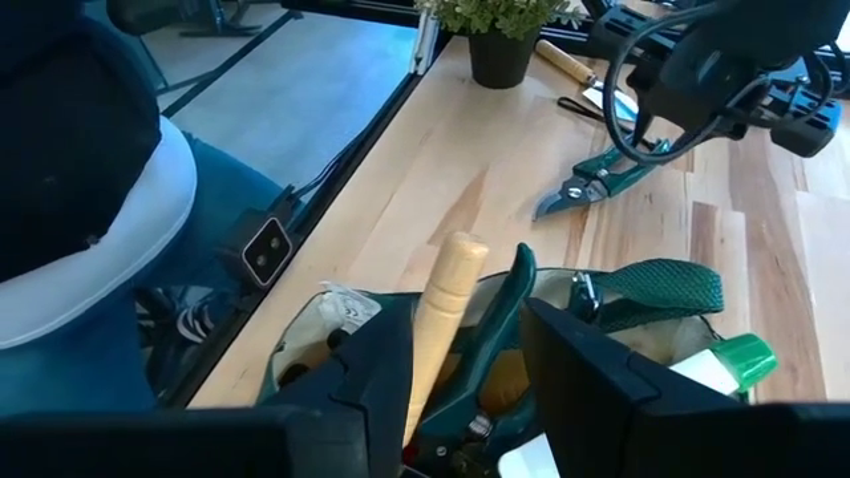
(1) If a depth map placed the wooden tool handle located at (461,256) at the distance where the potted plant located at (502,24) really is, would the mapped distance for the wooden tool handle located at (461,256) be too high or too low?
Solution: Too high
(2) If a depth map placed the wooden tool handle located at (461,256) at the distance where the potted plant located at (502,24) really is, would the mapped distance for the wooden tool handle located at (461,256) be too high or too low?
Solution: Too high
